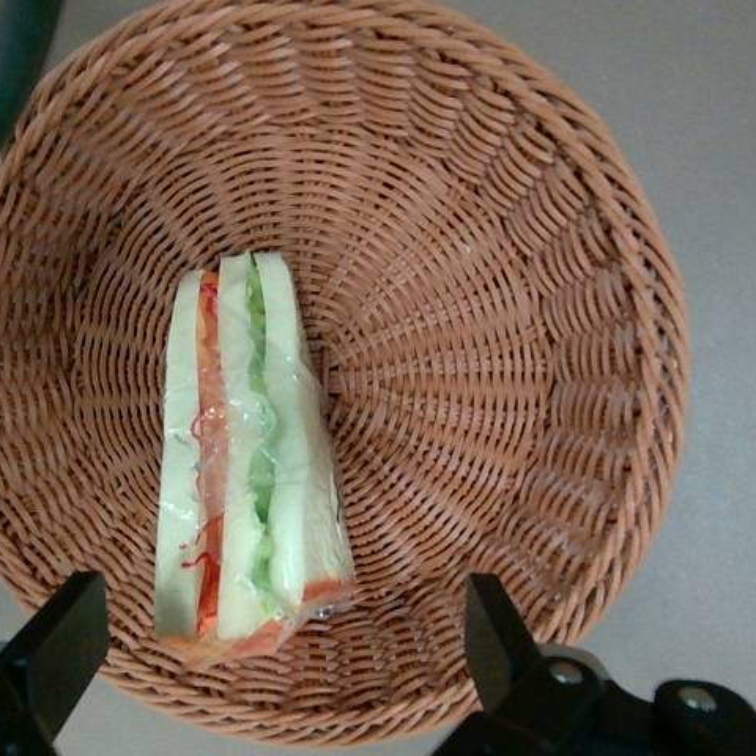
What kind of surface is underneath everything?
A plain grey surface

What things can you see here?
A wrapped sandwich, a wicker basket and black gripper fingers

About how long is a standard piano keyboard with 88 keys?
A standard 88-key piano keyboard is about 1.2 metres long.

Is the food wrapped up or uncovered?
Wrapped in clear plastic

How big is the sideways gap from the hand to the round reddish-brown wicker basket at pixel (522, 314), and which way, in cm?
I'd say 9.1 centimeters to the right.

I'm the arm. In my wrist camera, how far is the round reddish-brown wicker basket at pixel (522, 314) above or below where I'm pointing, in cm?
Around 6.6 centimeters up, I think.

